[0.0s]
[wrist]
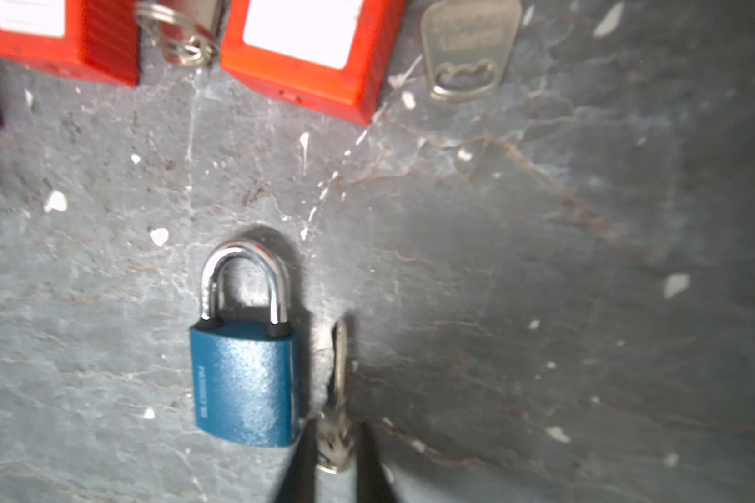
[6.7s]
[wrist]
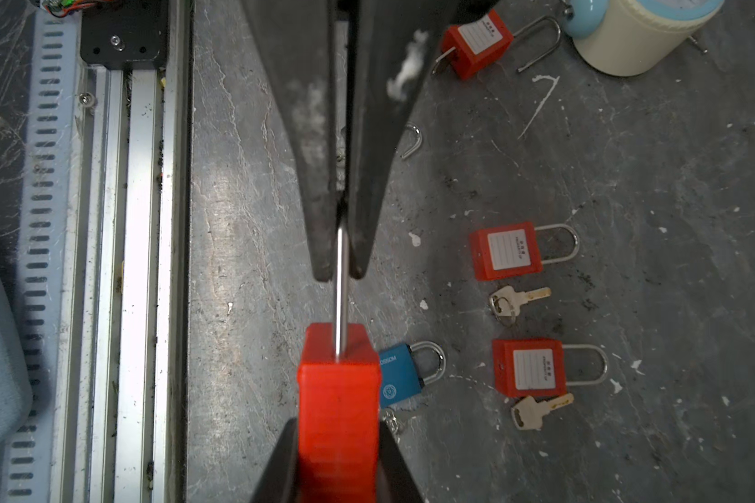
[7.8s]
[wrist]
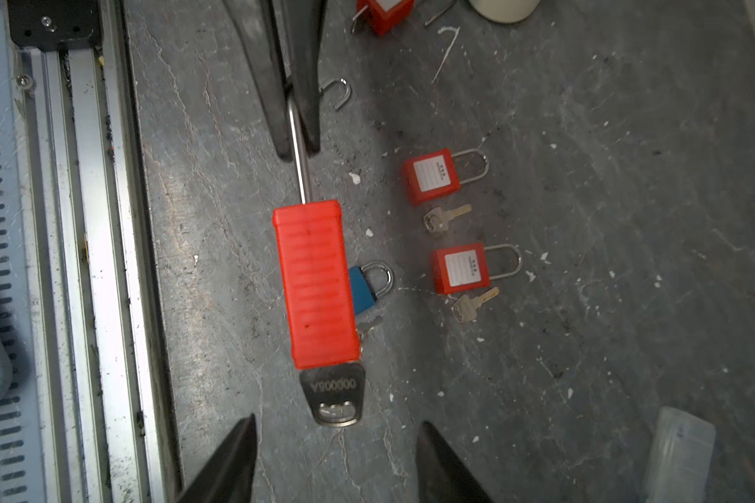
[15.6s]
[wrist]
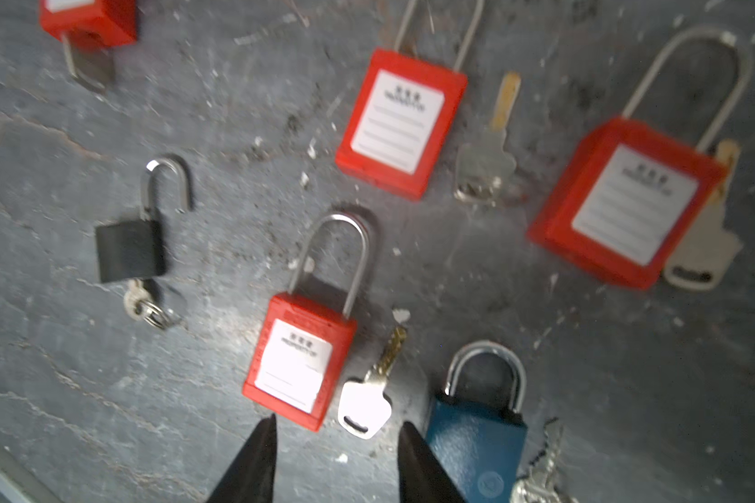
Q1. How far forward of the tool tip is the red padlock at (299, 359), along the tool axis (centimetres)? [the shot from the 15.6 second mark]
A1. 3.8 centimeters

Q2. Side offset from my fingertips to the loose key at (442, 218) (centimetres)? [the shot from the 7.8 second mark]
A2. Right: 10.8 centimeters

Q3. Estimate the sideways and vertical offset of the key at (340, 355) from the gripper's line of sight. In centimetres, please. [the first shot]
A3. Right: 0.2 centimeters and up: 1.7 centimeters

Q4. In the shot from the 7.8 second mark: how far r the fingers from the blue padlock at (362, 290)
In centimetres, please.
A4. 18.5 centimeters

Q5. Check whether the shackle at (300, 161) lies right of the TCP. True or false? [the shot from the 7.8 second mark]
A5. False

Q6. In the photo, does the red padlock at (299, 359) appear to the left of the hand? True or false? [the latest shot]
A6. True

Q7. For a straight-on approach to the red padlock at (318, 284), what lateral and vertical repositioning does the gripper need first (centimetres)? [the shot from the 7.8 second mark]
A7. Left: 0.4 centimeters and up: 4.0 centimeters

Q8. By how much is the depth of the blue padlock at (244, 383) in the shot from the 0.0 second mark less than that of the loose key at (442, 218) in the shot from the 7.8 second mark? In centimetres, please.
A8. 20.5 centimeters

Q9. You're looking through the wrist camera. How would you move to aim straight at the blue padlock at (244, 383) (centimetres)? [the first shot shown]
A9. Left: 2.8 centimeters and up: 1.0 centimeters

